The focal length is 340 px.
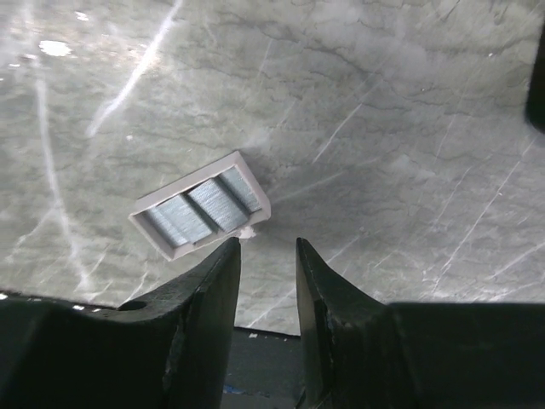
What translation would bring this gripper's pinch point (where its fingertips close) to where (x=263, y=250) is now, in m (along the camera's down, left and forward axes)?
(0.006, 0.003, 0.026)

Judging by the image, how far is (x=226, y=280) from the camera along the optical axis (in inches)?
4.64

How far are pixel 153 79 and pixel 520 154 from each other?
0.165 meters

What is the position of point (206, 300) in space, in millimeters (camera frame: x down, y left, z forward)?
(26, 19, 89)

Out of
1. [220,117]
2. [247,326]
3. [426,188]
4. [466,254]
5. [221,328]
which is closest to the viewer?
[221,328]

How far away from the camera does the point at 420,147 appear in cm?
14.9

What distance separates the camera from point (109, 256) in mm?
171

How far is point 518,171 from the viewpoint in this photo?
0.160 m

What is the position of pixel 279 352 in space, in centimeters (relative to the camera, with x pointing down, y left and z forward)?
(10.0, -0.1, 22.3)

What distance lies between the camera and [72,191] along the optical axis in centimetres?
14.9

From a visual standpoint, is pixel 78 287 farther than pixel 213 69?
Yes

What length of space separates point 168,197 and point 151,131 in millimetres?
28

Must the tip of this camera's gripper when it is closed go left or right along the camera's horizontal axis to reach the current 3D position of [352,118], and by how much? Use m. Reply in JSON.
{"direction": "right", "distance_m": 0.036}

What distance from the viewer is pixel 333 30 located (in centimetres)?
12.1

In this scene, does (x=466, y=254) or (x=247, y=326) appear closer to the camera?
(x=466, y=254)

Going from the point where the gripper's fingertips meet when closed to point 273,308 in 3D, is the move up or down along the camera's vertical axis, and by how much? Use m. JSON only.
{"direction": "down", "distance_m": 0.045}

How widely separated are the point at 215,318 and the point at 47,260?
120mm

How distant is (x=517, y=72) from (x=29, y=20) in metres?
0.182

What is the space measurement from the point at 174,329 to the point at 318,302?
0.033 meters

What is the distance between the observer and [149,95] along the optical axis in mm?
128

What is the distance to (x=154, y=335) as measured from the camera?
54 millimetres

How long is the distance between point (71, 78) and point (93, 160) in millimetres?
34

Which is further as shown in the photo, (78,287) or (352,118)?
(78,287)

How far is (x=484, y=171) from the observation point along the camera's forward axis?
159 millimetres

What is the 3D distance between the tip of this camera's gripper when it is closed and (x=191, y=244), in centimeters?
3.8

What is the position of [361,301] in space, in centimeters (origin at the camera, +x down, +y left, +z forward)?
(2.3, -1.9, 7.9)

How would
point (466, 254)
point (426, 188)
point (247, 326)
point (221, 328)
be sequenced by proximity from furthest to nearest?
point (247, 326) > point (466, 254) > point (426, 188) > point (221, 328)
